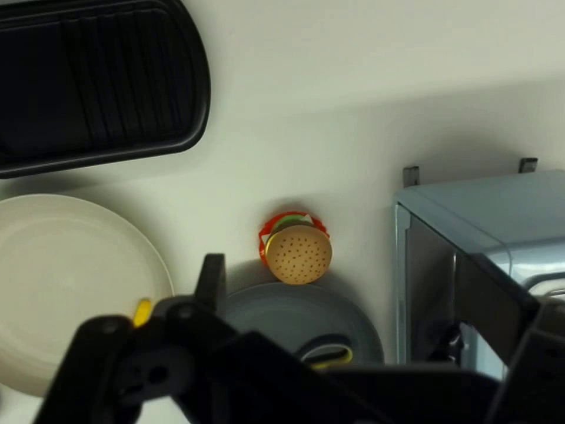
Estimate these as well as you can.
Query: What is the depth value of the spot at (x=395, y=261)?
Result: Depth: 50.1 cm.
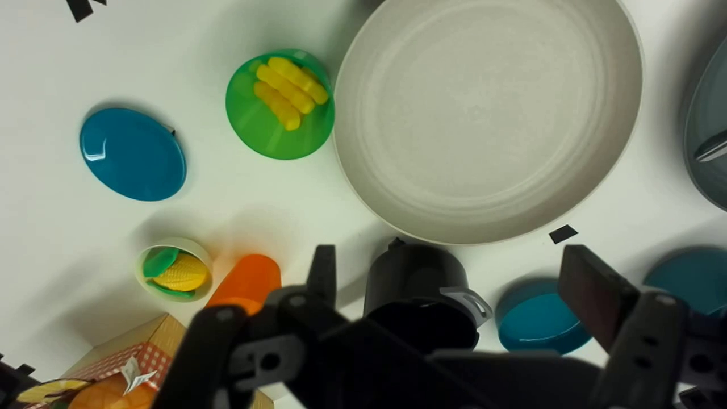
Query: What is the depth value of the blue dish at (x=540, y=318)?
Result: Depth: 49.4 cm.
